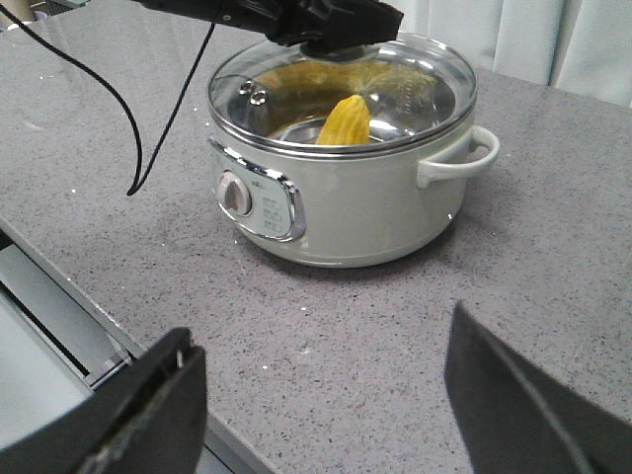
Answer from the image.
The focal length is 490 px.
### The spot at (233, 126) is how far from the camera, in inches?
Around 15.1 inches

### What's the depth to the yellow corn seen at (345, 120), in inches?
Around 18.6 inches

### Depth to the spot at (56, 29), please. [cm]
Around 99.3 centimetres

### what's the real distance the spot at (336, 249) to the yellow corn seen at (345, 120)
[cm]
Around 14.0 centimetres

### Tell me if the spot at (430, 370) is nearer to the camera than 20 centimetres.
No

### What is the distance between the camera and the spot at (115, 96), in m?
Around 0.748 metres

